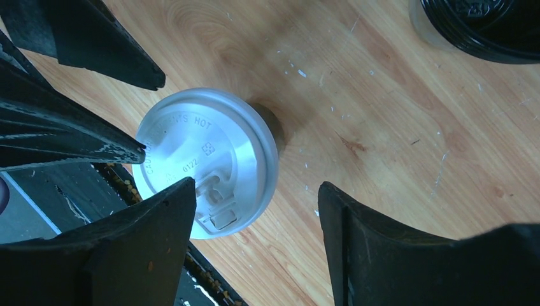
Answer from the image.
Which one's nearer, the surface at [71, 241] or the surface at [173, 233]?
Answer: the surface at [71, 241]
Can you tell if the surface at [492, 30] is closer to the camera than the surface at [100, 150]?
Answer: no
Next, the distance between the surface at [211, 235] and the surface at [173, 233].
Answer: 4.3 cm
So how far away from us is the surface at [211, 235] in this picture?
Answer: 15.4 cm
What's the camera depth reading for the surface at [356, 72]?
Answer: 21.5 cm
